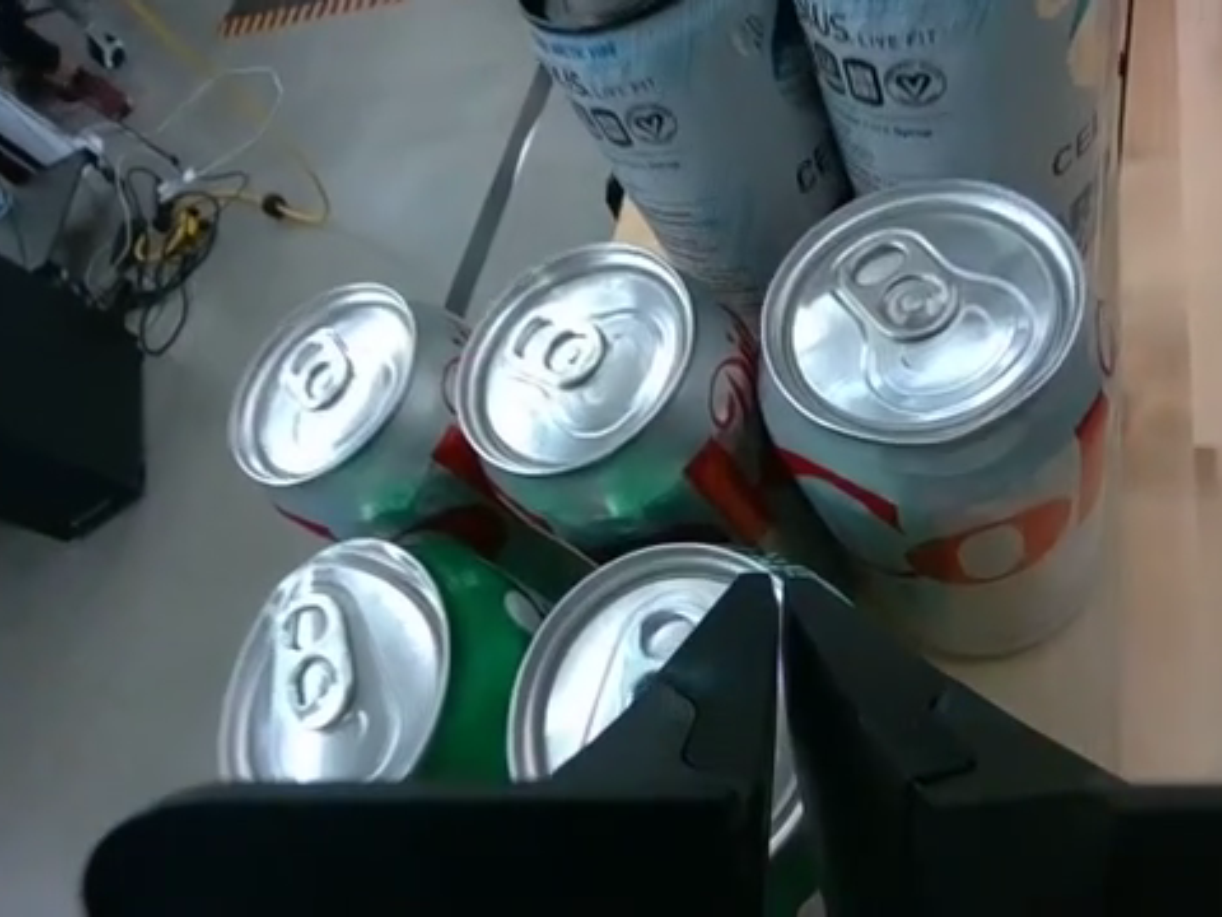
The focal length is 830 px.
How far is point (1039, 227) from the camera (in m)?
0.137
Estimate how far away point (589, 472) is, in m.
0.153
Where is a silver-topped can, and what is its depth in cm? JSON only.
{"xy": [619, 625], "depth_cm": 12.9}
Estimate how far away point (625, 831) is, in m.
0.035
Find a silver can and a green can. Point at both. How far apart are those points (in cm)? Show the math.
Silver can: pixel (935, 398), depth ≈ 13.1 cm
Green can: pixel (375, 671), depth ≈ 14.4 cm
Offset across the image ≈ 10.5 cm
Depth offset = 14.4 - 13.1 = 1.3 cm
Total distance = √(offset across the image² + depth offset²) = √(10.5² + 1.3²) = 10.6 cm
